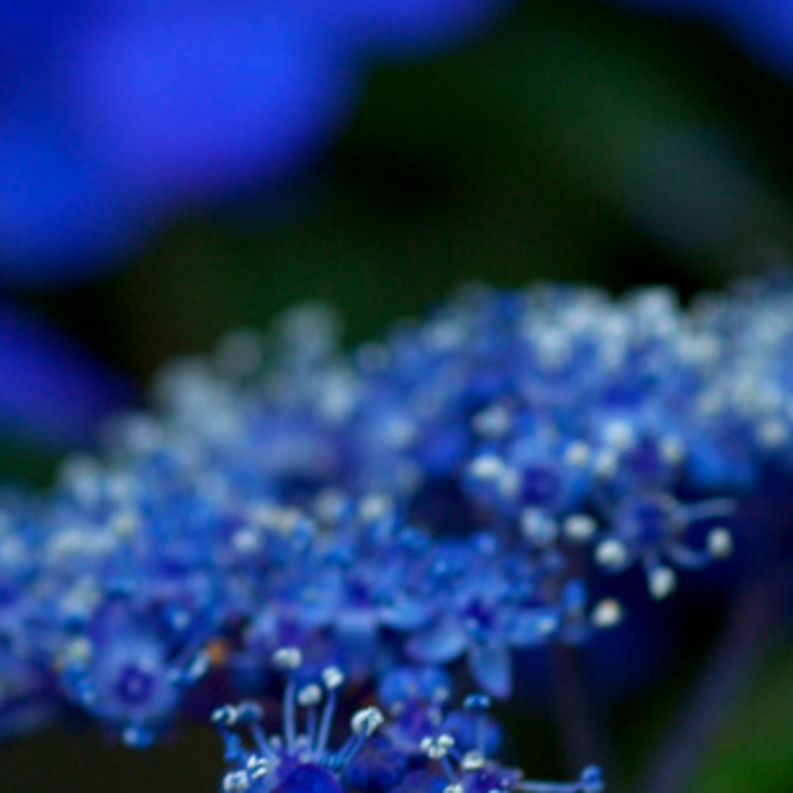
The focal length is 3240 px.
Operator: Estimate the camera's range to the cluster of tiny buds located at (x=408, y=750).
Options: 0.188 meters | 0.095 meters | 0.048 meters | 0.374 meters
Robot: 0.188 meters
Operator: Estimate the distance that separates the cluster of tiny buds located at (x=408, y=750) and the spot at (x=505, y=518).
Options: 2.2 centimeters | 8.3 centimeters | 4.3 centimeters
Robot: 2.2 centimeters
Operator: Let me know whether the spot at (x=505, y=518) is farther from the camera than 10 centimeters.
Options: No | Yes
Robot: Yes
